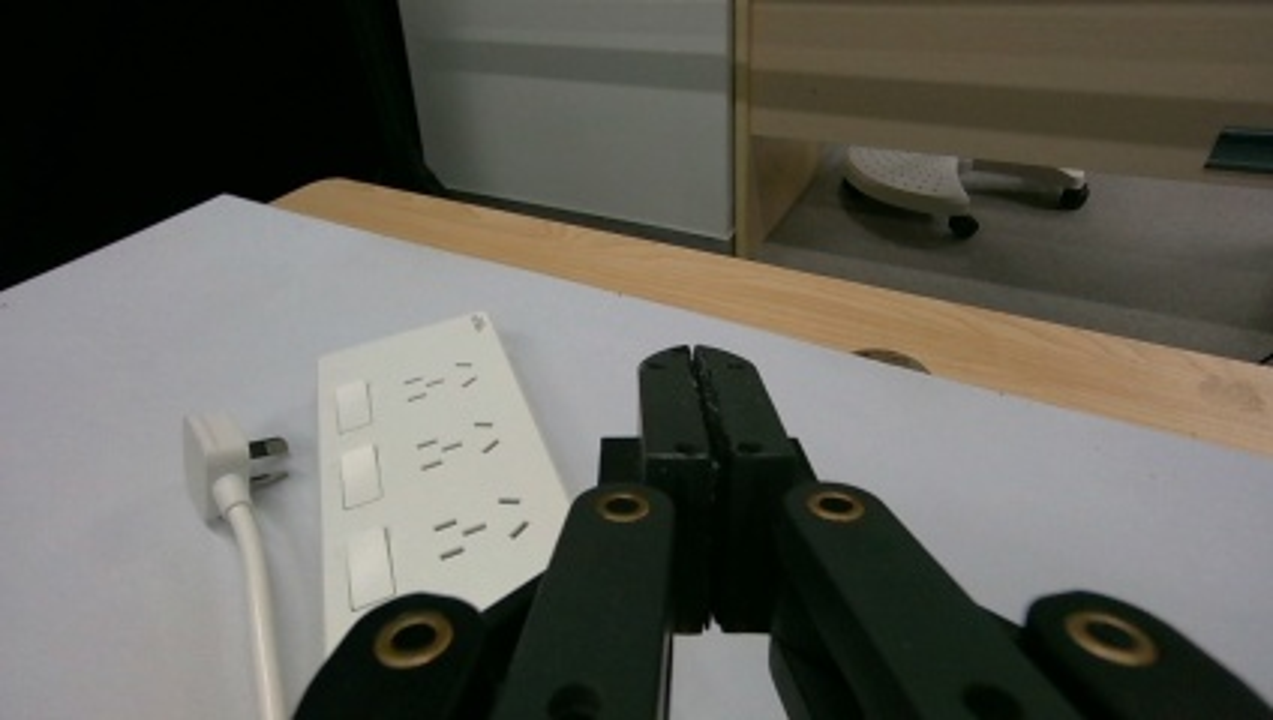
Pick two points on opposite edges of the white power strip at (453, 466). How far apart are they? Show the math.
Physical size ≈ 8.3 cm
Opposite edges: (321, 503), (541, 443)
Apparent size = sqrt((541 - 321)^2 + (503 - 443)^2) = 228 px
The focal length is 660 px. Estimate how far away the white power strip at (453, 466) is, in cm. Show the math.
Depth = focal length * physical size / apparent size = 660 * 8.3 / 228 = 24.0 cm
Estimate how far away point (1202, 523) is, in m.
0.228
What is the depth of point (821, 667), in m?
0.066
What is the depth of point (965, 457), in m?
0.261
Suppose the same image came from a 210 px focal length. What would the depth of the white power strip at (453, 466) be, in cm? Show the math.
Depth = focal length * physical size / apparent size = 210 * 8.3 / 228 = 7.6 cm
